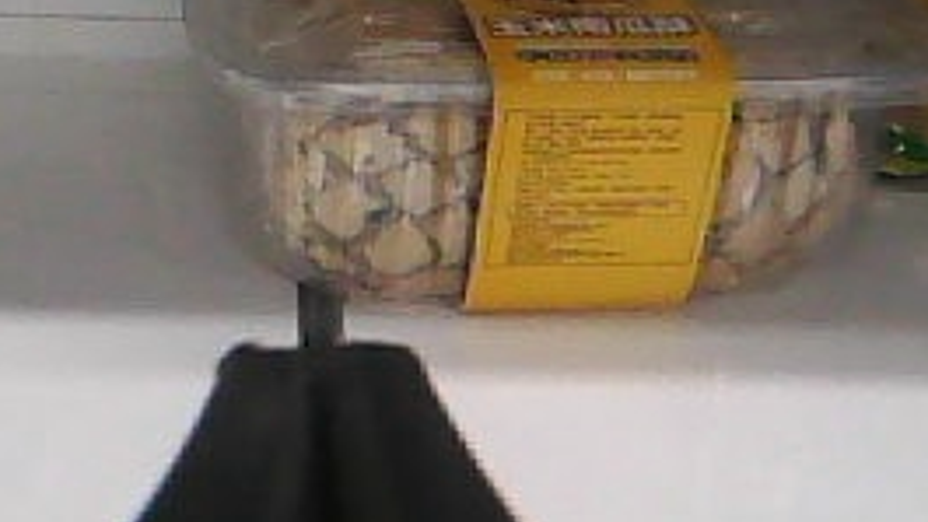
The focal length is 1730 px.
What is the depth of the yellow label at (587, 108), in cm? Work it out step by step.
Physical span ≈ 6.9 cm
Opposite edges: (496, 119), (732, 92)
Span in pixels = √((732 - 496)² + (119 - 92)²) = 238 px
Depth = focal length · physical span / span in pixels = 1730 · 6.9 / 238 = 50.2 cm
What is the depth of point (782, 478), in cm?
47.6
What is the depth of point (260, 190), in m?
0.54
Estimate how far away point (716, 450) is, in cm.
48.7
